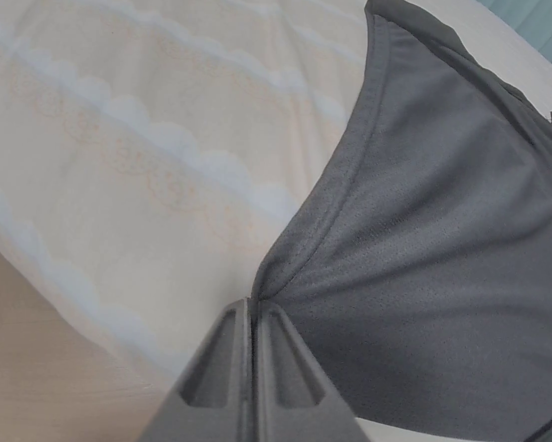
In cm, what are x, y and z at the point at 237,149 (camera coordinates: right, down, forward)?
(-1.8, -3.3, 11.7)

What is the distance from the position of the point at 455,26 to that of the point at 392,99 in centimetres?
38.7

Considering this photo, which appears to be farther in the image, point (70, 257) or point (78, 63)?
point (78, 63)

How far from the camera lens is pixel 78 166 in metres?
0.09

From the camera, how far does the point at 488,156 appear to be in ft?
0.52

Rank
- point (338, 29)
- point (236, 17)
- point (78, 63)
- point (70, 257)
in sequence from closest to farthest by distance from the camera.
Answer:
1. point (70, 257)
2. point (78, 63)
3. point (236, 17)
4. point (338, 29)

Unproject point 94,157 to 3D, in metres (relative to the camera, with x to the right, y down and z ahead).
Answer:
(-0.079, -0.025, 0.094)

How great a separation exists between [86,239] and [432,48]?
32.3 cm

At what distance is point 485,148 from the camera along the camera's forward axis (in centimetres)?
16.1

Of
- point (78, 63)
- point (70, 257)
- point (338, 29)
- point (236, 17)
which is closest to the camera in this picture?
point (70, 257)

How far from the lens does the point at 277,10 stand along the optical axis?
0.570 ft

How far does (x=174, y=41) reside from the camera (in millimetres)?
131

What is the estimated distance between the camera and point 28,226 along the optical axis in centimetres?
7.9

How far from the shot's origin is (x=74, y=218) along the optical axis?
0.09 meters

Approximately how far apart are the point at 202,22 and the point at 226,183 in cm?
13.3

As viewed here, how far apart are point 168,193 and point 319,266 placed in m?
0.07

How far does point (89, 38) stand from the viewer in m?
0.11

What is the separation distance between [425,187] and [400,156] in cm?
2.1

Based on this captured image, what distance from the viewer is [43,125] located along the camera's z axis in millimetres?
89

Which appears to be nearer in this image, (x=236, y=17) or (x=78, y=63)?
(x=78, y=63)

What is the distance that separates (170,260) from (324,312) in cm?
6.4

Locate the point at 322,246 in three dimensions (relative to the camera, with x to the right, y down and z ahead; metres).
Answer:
(0.019, 0.011, 0.108)
